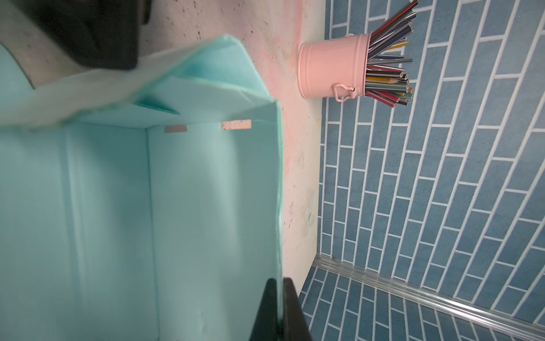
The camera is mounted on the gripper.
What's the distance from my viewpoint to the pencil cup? 326mm
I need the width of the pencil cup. 117mm
